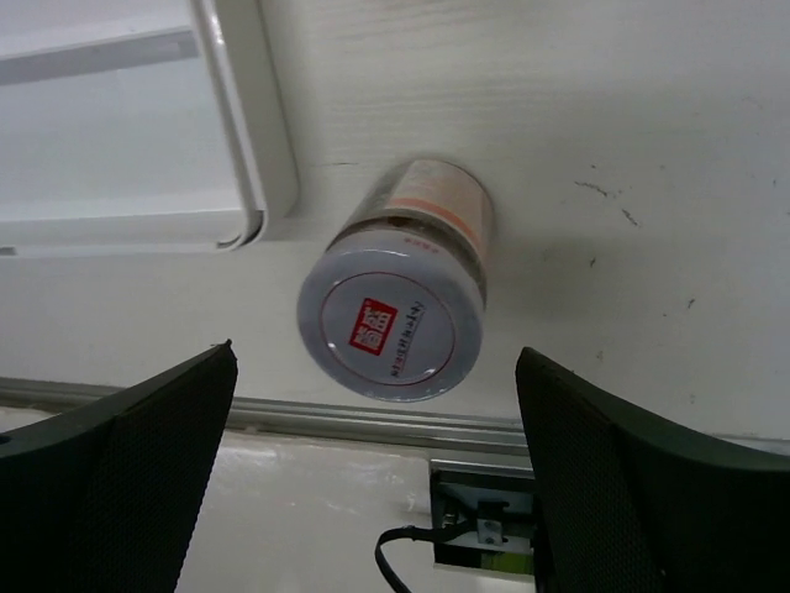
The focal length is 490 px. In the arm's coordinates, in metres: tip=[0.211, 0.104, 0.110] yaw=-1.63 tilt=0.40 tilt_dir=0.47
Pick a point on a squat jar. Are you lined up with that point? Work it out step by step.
Squat jar: at (395, 303)
Going straight down, the gripper lands at: (381, 340)
Offset right in the picture ≈ 0.005 m
Offset up in the picture ≈ 0.014 m
Picture right, in the arm's axes = (cos(yaw), sin(yaw)) = (cos(-1.63), sin(-1.63)) = (-0.059, -0.998)
Picture up, in the arm's axes = (-sin(yaw), cos(yaw)) = (0.998, -0.059)
Move = offset right × picture right + offset up × picture up = 0.005 × (-0.059, -0.998) + 0.014 × (0.998, -0.059) = (0.014, -0.006) m
Target = tip + move = (0.211, 0.104) + (0.014, -0.006) = (0.225, 0.098) m
Length of the move = √(0.014² + (-0.006)²) = 0.015 m
Lined up (within 0.02 m)? 0.015 < 0.02, so yes
